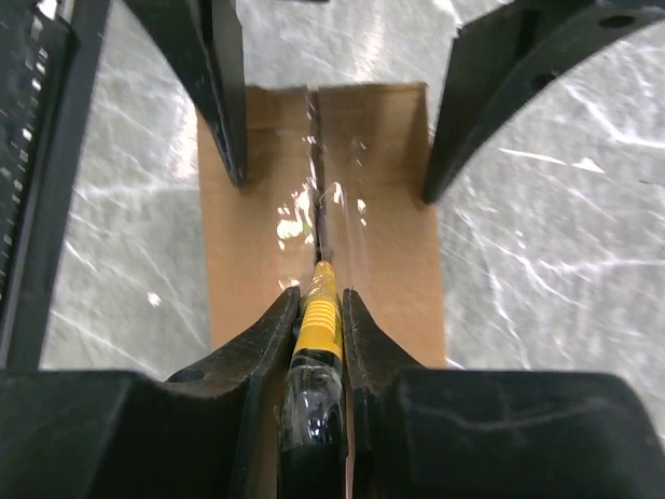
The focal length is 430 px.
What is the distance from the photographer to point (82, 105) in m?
0.328

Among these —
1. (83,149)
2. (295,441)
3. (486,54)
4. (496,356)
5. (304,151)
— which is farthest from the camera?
(496,356)

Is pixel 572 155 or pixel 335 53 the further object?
pixel 572 155

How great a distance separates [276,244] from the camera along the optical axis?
0.664ft

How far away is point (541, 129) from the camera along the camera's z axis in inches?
14.47

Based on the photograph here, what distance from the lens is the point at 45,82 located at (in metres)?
0.321

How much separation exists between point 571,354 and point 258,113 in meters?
0.337

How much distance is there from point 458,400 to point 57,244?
0.368 m

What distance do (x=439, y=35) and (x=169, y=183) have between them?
0.256m

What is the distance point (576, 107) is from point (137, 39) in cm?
37.4

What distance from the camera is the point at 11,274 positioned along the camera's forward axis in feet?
1.048

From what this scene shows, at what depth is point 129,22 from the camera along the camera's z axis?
32.8 centimetres

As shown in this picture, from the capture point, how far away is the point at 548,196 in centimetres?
36.8

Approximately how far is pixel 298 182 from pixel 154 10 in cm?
10.0

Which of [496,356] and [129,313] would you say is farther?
[496,356]

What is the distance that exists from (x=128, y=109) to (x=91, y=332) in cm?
17.4

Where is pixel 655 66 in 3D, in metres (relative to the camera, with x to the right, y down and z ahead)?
(0.297, -0.168, 0.381)

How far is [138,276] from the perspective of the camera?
32.7 centimetres

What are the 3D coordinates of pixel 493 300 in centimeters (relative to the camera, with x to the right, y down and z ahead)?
(13.8, 4.3, 36.1)

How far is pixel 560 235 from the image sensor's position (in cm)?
36.9

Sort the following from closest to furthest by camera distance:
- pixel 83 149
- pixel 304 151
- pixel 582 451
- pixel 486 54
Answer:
pixel 582 451 < pixel 486 54 < pixel 304 151 < pixel 83 149

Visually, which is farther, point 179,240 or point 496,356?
point 496,356

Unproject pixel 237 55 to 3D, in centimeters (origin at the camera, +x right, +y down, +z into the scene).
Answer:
(-3.7, -7.6, 16.5)
